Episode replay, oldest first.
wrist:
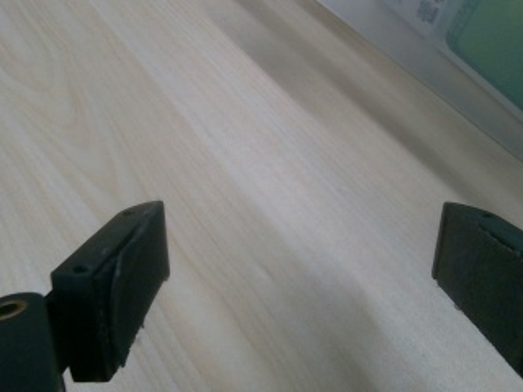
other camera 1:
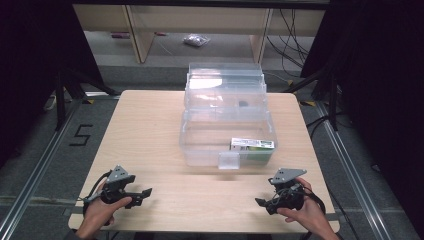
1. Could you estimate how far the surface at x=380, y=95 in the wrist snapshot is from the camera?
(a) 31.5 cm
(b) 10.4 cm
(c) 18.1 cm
c
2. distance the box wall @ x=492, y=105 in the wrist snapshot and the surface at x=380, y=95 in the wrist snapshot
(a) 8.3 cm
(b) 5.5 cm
b
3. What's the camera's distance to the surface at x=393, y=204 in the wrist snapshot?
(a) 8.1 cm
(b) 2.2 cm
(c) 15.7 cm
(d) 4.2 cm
c
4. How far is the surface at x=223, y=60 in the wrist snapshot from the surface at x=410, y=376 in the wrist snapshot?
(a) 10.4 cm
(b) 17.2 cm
b
